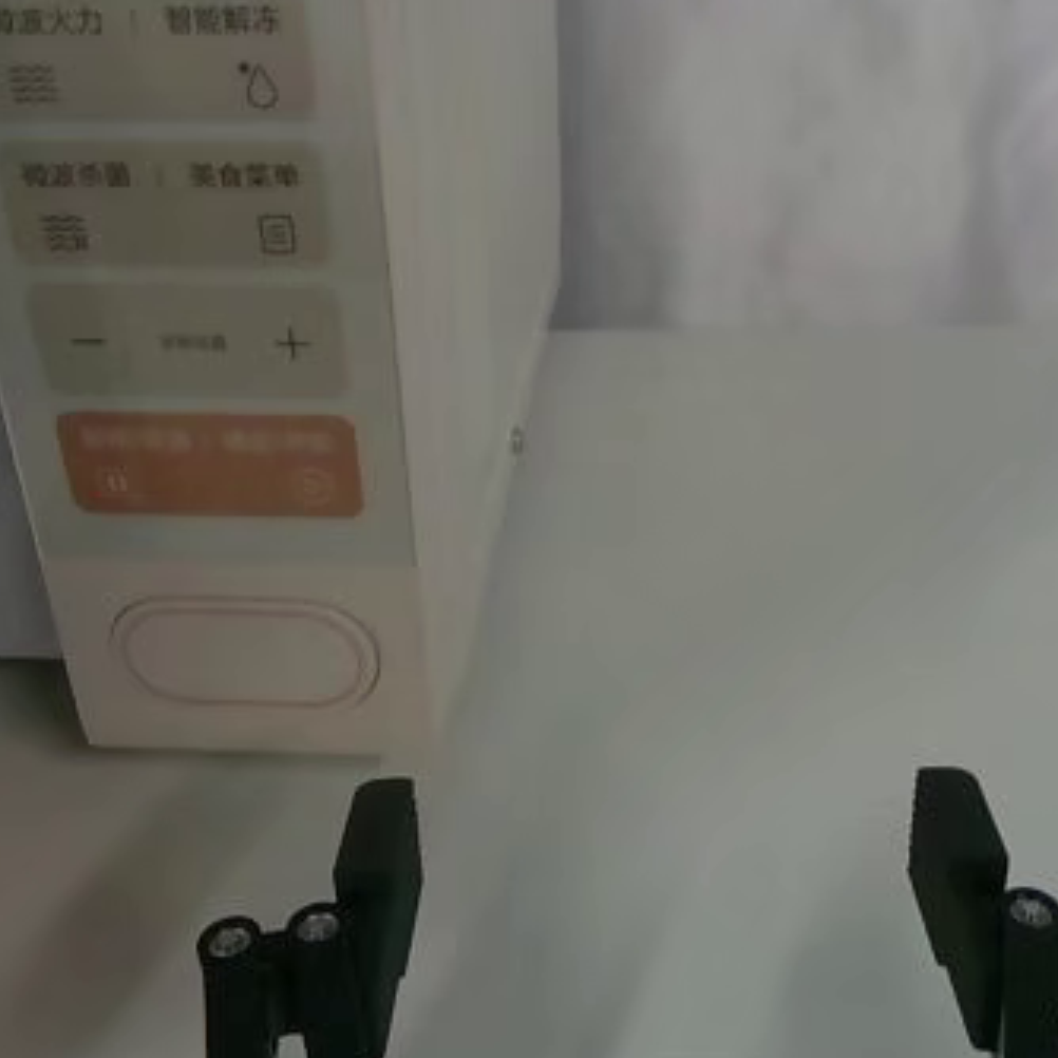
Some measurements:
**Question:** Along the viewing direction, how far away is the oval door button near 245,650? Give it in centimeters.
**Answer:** It's roughly 26.4 centimeters from the lens.

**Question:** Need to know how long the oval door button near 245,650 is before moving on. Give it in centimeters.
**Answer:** That's around 5.6 centimeters.

